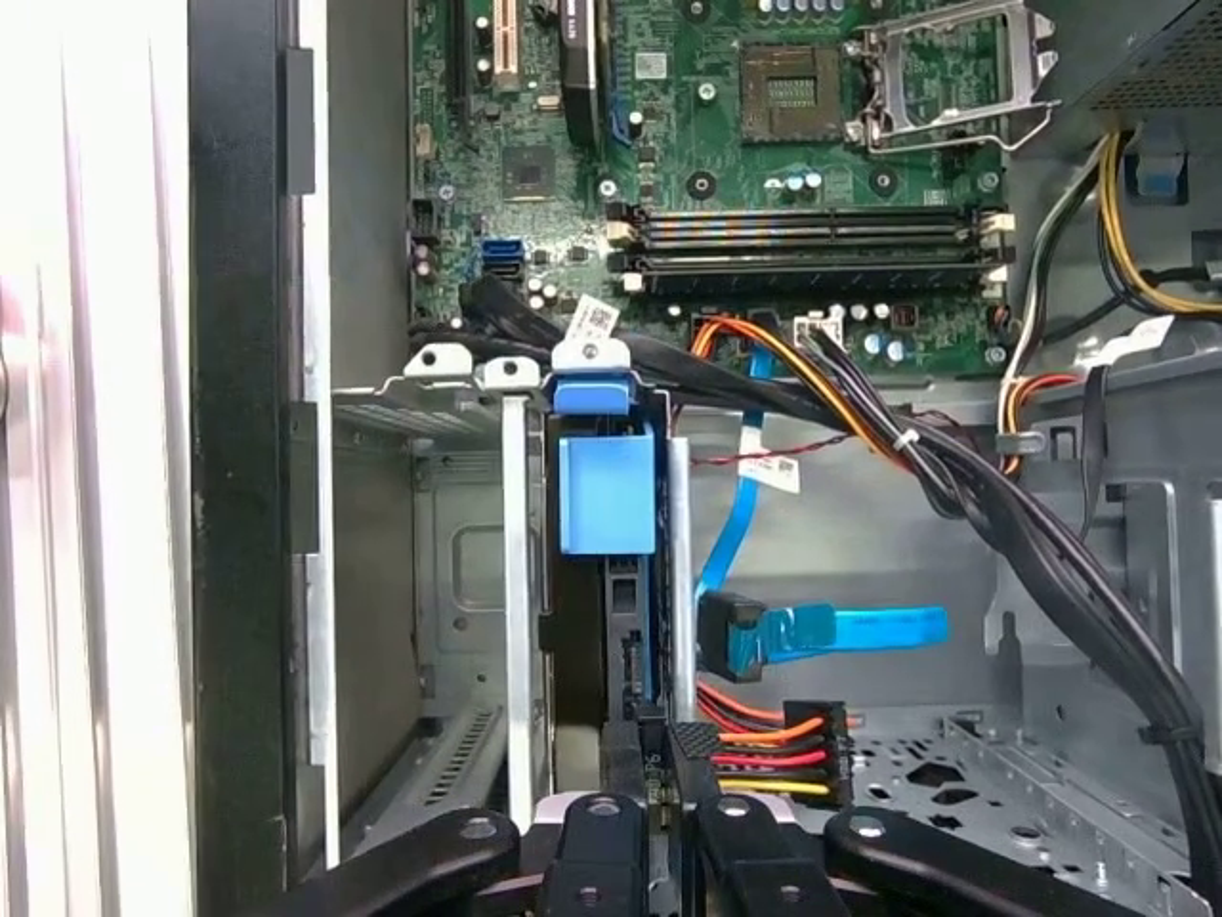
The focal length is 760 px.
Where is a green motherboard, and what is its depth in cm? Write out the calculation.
Location: (732, 94)
Edge pixels: (413, 188), (1003, 188)
Size in the image = 1003 − 413 = 590 px
Real size ≈ 24.5 cm
Depth = focal length × real size / size in the image = 760 × 24.5 / 590 = 31.6 cm
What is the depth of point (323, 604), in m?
0.161
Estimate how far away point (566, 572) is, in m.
0.174
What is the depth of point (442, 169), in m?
0.315
